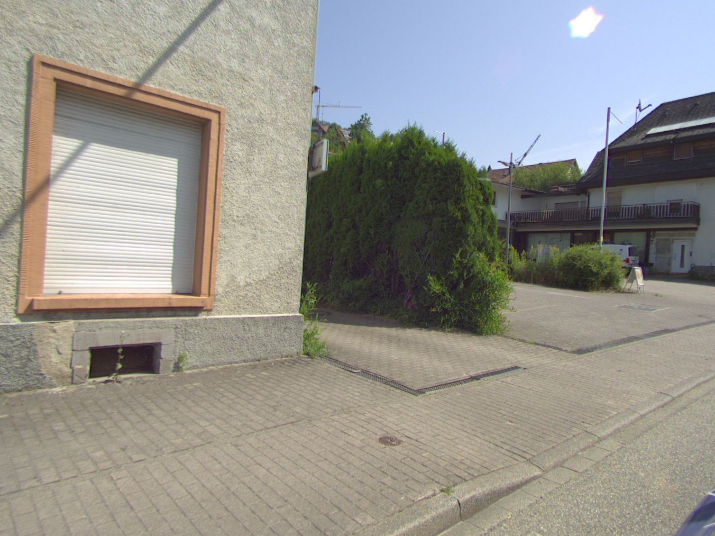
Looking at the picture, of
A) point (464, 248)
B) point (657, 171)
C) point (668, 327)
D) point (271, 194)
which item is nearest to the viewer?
point (271, 194)

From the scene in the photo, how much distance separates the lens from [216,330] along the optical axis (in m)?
5.38

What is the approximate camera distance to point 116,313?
15.4 ft

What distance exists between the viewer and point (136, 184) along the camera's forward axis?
16.3 feet

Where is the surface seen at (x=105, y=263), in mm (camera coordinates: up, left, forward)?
(48, 2609, 4801)

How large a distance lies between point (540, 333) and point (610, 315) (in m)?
3.80

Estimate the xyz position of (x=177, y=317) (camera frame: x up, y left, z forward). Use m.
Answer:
(-0.51, 1.95, 5.05)

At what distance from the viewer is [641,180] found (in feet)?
105

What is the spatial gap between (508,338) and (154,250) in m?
5.75

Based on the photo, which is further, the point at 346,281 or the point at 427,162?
the point at 346,281

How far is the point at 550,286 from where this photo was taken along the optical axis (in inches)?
709

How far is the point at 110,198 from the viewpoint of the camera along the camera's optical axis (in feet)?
15.7

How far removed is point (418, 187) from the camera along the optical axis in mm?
9492

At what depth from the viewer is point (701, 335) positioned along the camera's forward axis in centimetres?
941

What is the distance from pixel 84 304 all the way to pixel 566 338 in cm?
739

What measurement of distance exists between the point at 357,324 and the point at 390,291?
1890mm

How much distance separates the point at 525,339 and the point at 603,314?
15.2 feet

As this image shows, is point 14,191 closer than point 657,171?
Yes

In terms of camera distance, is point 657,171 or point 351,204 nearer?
point 351,204

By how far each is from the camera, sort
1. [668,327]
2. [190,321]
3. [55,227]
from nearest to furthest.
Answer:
[55,227] → [190,321] → [668,327]

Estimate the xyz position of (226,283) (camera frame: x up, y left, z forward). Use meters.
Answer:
(-0.18, 1.55, 5.53)

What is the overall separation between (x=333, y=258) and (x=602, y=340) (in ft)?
19.8

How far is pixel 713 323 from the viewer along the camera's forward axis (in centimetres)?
1115
